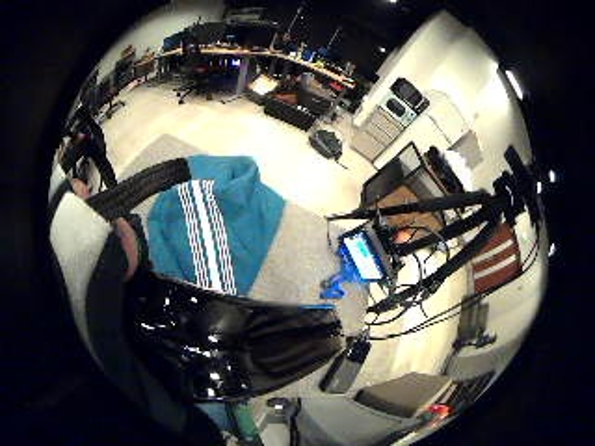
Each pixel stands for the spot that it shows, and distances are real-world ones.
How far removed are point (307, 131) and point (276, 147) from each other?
22.12 inches

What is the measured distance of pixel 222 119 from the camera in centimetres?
136.4

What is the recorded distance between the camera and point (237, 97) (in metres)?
1.561

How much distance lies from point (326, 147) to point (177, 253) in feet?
5.027

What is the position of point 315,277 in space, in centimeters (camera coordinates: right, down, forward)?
(2.9, 14.0, 29.5)

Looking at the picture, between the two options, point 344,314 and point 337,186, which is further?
point 337,186

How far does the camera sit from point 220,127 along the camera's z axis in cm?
129.2

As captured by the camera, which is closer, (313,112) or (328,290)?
(328,290)

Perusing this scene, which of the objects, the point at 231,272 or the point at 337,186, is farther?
the point at 337,186

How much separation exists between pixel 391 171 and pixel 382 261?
3.875ft

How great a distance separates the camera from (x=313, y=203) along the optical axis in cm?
114.0

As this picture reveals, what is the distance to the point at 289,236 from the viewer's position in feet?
1.056

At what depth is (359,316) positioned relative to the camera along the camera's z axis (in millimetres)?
273

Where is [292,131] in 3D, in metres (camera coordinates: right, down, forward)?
(-0.112, -1.033, 1.564)

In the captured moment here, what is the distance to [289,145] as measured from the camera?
140.3 centimetres

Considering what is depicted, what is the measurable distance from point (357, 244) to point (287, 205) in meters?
0.196

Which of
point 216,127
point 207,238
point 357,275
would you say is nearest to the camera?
point 207,238

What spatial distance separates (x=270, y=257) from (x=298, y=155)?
4.220 feet

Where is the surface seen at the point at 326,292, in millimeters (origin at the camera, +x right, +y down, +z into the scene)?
(52, 166, 272)

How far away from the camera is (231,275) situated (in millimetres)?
227

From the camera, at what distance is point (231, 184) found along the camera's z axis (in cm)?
23.1

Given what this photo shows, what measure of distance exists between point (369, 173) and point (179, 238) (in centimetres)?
182.5

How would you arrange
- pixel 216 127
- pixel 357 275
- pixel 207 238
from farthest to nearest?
pixel 216 127, pixel 357 275, pixel 207 238
